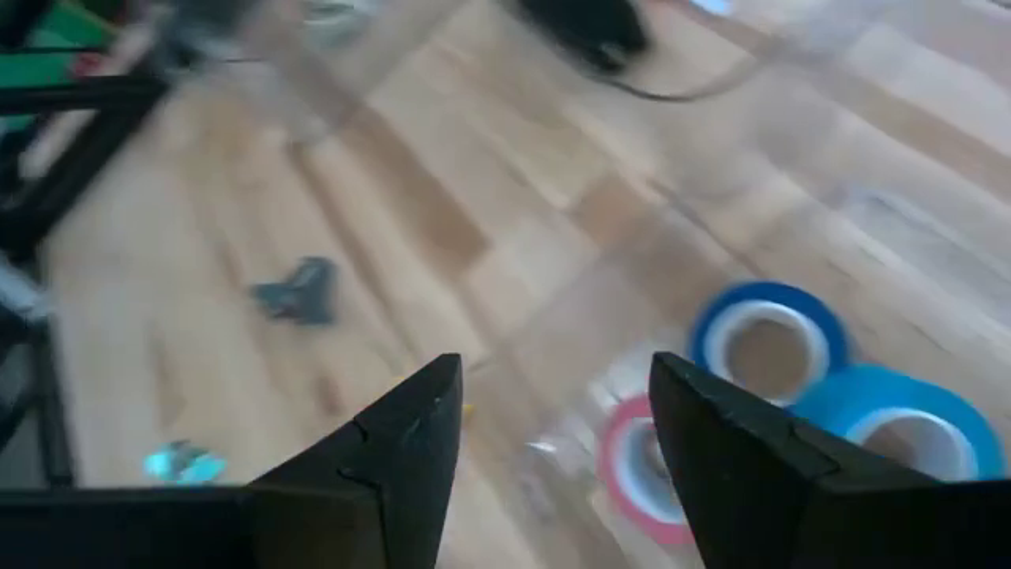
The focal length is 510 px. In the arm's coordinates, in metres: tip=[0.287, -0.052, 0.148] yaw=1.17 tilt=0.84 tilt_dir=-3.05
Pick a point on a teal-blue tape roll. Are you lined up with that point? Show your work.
Teal-blue tape roll: at (869, 397)
Where the gripper would land if lowered straight down: (694, 429)
Offset right in the image ≈ 0.066 m
Offset up in the image ≈ 0.004 m
Image right, in the arm's axes = (cos(yaw), sin(yaw)) = (cos(1.17), sin(1.17)) = (0.390, 0.921)
Image up, in the arm's axes = (-sin(yaw), cos(yaw)) = (-0.921, 0.390)
Move = offset right · image right + offset up · image up = 0.066 · (0.390, 0.921) + 0.004 · (-0.921, 0.390) = (0.022, 0.062) m
Target = tip + move = (0.287, -0.052) + (0.022, 0.062) = (0.309, 0.010) m
Length of the move = √(0.022² + 0.062²) = 0.066 m
Lined up (within 0.02 m)? 0.066 ≥ 0.02, so no
